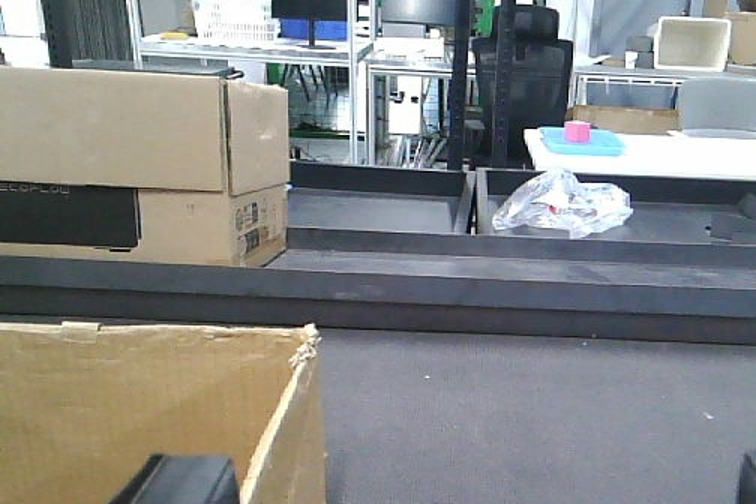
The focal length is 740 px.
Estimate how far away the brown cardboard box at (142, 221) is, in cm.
92.8
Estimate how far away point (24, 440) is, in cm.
50.0
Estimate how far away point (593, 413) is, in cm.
77.3
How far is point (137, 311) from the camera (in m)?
0.927
